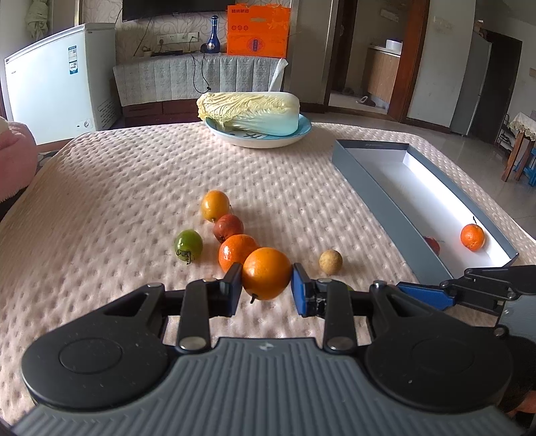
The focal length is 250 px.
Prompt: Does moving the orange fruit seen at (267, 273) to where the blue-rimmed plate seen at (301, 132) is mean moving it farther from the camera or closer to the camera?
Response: farther

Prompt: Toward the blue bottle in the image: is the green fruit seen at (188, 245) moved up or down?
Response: up

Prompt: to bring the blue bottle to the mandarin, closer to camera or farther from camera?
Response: closer

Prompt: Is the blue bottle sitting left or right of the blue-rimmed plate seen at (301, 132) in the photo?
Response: left

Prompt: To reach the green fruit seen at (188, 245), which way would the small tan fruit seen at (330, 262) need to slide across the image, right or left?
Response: left

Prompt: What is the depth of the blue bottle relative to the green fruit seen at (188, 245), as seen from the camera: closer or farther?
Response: farther

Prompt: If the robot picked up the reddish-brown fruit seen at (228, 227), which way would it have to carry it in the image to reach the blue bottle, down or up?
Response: up

